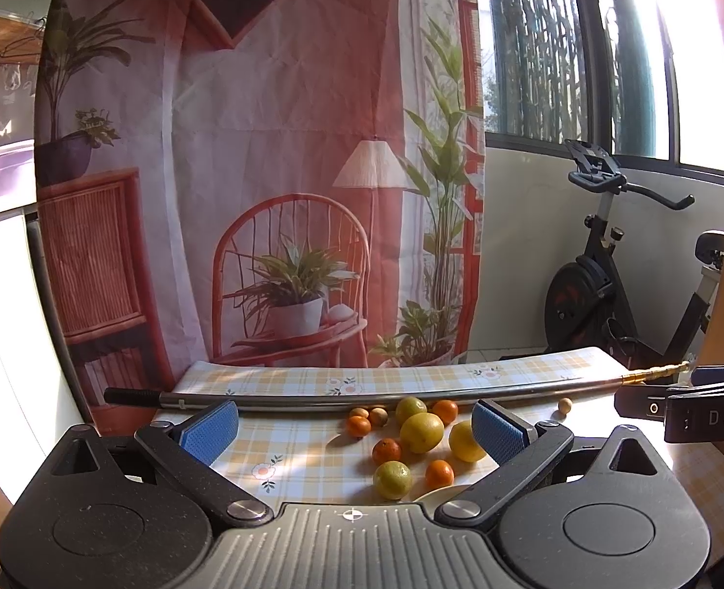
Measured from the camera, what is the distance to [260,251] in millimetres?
756

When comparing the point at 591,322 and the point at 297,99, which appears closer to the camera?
the point at 297,99

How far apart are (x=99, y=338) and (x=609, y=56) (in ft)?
7.832

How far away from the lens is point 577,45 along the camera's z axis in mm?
1353

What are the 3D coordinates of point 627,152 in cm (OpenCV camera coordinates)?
(134.7, -74.2, 138.8)

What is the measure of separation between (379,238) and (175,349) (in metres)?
0.570

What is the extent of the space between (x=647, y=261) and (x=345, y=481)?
4.751 ft

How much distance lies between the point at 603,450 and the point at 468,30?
4.245 ft

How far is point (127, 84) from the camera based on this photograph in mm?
485

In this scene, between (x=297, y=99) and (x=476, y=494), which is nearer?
(x=476, y=494)

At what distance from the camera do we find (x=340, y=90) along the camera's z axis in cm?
75.7

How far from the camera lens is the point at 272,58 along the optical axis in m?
0.642

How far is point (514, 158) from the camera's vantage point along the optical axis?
1.473 m

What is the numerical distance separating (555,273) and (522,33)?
1.262 meters

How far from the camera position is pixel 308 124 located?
0.737 meters

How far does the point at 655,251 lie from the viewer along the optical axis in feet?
3.628

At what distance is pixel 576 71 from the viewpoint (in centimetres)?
141.5

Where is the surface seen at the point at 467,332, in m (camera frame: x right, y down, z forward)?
(0.394, 0.139, 1.322)

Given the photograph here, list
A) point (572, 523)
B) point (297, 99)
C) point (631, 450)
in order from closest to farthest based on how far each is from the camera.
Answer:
1. point (572, 523)
2. point (631, 450)
3. point (297, 99)

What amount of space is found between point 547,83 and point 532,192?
631 millimetres

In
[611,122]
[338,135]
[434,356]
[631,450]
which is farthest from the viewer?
[611,122]

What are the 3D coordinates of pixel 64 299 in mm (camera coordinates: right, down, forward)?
(-553, 0, 514)

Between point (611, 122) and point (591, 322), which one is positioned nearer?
point (591, 322)
